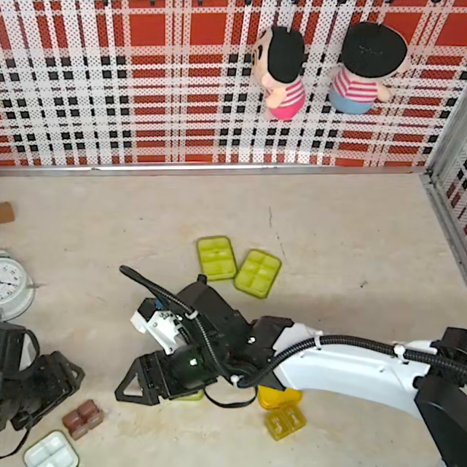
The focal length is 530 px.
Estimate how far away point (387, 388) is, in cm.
50.7
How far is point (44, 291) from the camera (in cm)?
105.0
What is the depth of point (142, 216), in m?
1.157
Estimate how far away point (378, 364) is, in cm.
52.1
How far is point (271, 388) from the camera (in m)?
0.634
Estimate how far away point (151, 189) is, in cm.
121.7
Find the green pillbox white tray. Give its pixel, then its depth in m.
(256, 276), 1.033 m
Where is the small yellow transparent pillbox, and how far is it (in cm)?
(280, 424), 85.1 cm
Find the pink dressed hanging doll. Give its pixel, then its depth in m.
(280, 57), 0.990 m
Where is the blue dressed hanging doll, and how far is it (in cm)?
(371, 52), 93.9 cm
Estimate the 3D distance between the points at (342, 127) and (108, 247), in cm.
59.9
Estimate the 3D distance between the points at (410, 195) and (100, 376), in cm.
80.1
